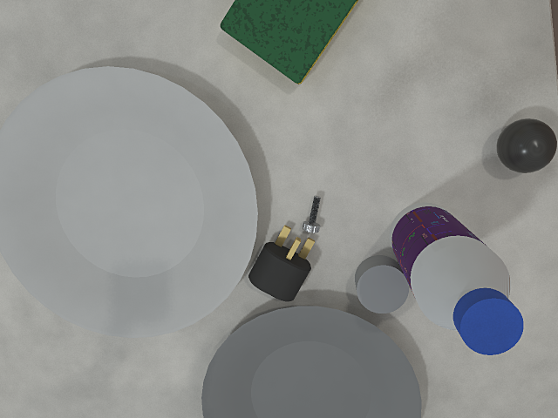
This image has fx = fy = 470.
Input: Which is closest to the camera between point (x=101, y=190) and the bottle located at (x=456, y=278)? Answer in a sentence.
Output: The nearer one is the bottle located at (x=456, y=278).
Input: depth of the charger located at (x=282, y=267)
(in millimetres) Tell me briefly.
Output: 368 millimeters.
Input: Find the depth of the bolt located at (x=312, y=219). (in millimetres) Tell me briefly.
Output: Estimated at 381 millimeters.
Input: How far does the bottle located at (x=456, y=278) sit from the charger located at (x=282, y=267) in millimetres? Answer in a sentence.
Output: My estimate is 149 millimeters.
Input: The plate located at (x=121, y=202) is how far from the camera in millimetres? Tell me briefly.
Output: Around 398 millimeters.
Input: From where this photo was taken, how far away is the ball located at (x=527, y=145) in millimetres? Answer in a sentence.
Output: It's 326 millimeters away.
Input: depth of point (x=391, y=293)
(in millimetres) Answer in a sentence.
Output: It's 373 millimeters away.
